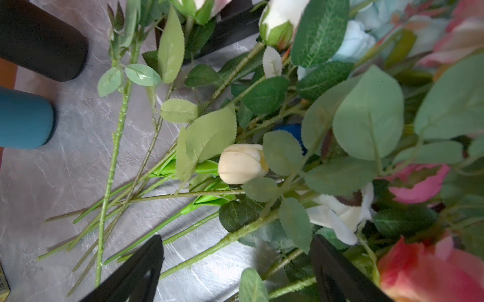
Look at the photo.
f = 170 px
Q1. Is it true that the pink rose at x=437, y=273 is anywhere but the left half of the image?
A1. yes

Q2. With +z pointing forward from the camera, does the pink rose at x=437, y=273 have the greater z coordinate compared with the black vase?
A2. no

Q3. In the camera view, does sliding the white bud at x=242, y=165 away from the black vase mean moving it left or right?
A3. right

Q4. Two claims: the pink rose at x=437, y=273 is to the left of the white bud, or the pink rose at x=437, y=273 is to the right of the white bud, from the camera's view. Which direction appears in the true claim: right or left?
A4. right

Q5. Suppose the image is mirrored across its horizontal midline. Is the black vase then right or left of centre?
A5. left

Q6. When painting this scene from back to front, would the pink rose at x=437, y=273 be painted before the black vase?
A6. no

